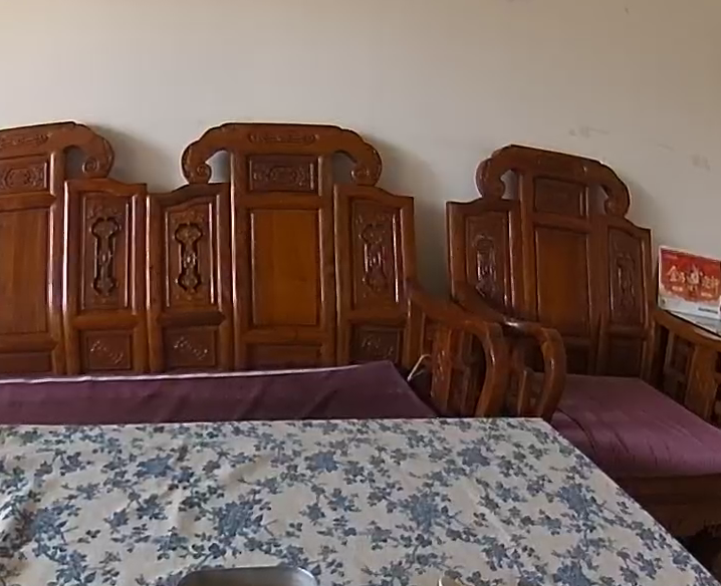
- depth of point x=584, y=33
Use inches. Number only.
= 70.3
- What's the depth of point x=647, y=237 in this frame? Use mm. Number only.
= 1852
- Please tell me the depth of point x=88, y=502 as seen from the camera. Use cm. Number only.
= 66.2
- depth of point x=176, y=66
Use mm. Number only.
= 1564
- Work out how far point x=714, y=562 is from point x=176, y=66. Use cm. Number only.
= 191.2
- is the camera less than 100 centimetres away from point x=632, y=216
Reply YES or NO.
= NO.
